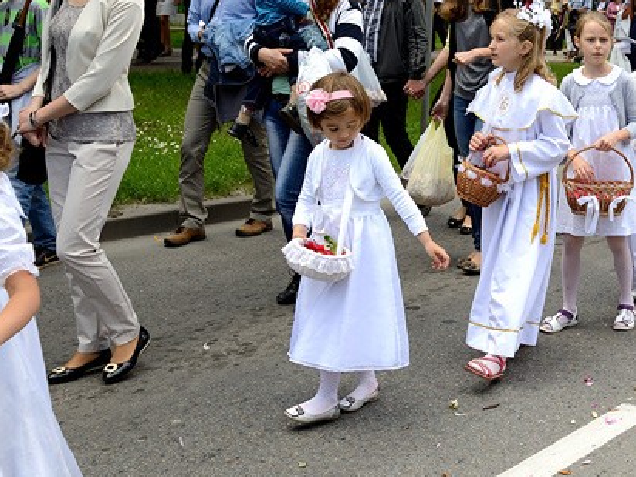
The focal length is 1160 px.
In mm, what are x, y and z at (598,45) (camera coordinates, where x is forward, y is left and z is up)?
(6154, -1505, 1039)

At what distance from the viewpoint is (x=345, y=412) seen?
5254mm

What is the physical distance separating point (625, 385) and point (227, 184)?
210 inches

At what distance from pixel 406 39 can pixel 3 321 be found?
18.2 ft

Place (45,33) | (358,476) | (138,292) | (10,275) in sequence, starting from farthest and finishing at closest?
(138,292) → (45,33) → (358,476) → (10,275)

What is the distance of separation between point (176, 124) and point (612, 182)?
770 centimetres

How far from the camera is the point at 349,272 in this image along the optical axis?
489 cm

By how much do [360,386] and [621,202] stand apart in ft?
6.34

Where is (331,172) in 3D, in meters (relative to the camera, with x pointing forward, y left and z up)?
(5.13, -0.06, 0.29)

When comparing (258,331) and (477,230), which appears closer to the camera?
(258,331)

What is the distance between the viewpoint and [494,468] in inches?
181

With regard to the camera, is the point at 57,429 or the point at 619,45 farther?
the point at 619,45

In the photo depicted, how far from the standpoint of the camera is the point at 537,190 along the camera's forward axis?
5814 mm

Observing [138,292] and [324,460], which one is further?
[138,292]

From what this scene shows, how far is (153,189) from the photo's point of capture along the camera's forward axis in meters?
9.76

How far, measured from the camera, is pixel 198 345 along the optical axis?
6323 mm

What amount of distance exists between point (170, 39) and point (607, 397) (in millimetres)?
20610

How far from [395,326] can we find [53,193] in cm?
187

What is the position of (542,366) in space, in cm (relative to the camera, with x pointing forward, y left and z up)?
(594, -116, -67)

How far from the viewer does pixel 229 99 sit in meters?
8.14

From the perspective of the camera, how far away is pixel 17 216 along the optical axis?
3.58 meters

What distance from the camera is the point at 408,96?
8.54 meters

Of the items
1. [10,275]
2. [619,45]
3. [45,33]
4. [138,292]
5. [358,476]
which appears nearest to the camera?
[10,275]
